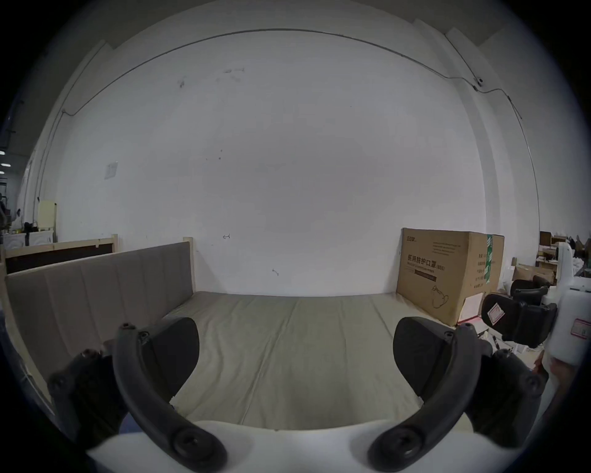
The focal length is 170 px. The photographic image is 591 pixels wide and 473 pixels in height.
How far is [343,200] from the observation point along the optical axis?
3.697ft

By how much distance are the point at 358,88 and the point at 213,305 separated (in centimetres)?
195.1

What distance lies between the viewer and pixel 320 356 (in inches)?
21.01

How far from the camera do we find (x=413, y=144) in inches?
43.74

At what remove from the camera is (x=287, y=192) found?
3.627 feet

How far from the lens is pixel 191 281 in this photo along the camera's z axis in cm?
103.7

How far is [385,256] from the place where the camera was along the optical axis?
1173 mm

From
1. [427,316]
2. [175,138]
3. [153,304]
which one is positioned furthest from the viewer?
[175,138]

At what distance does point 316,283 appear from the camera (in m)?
1.152

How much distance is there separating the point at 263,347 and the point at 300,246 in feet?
2.223

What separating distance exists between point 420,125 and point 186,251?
2.145 meters

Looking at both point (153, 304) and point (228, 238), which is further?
point (228, 238)

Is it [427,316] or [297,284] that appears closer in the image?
[427,316]

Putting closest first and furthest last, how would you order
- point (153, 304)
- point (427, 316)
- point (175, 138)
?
1. point (153, 304)
2. point (427, 316)
3. point (175, 138)

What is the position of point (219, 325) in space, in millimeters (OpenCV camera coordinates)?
(-352, 409, 699)

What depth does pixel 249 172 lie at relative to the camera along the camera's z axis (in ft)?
3.555

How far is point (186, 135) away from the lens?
1.032 meters

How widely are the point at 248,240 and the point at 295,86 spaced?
124.4cm

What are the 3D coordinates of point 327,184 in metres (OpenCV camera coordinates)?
(0.209, -0.349, 1.114)

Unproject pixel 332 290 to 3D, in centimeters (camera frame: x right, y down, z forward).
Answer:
(25.7, 36.6, 116.0)

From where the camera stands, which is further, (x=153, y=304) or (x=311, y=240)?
(x=311, y=240)

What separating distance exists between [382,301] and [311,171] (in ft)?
3.208

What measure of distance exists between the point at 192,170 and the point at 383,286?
1645 millimetres
